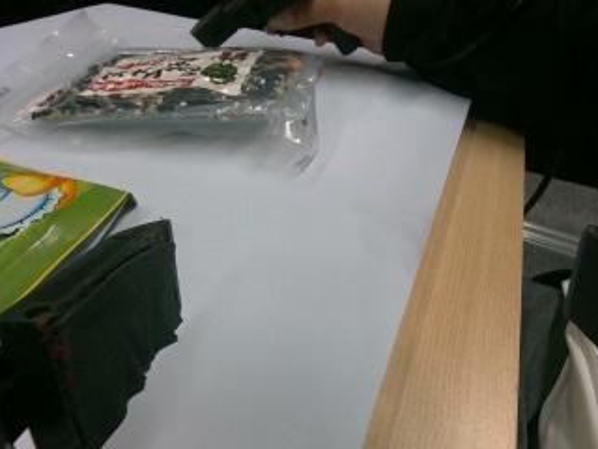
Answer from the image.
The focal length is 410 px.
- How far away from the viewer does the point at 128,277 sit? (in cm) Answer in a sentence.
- Measured from the camera, the point at 128,277 is 7.4 cm away.
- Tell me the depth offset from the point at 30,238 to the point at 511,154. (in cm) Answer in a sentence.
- With the point at 30,238 set to zero depth, the point at 511,154 sits at 14.3 cm.
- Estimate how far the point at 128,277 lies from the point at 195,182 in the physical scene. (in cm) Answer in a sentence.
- The Euclidean distance from the point at 195,182 to the point at 128,277 measures 18.8 cm.
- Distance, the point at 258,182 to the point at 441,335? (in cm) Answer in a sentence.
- Measured point to point, the point at 258,182 and the point at 441,335 are 14.0 cm apart.
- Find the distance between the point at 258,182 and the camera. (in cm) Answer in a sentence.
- In this image, the depth of the point at 258,182 is roughly 25.8 cm.
